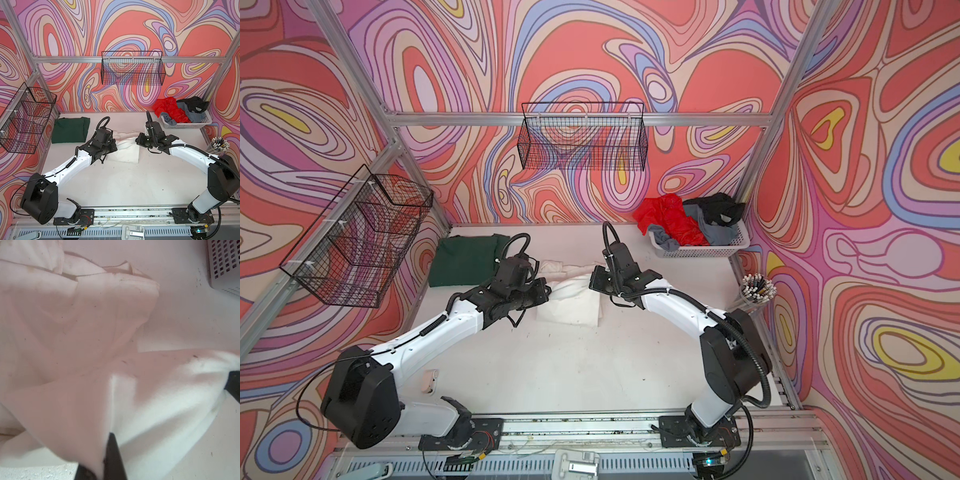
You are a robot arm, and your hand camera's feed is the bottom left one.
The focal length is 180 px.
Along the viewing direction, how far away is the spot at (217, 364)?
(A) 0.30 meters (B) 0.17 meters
(B) 0.17 meters
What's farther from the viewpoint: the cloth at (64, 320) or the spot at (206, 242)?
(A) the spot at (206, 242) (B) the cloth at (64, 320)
(A) the spot at (206, 242)
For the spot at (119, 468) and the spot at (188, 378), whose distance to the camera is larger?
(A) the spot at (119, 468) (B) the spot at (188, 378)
(B) the spot at (188, 378)
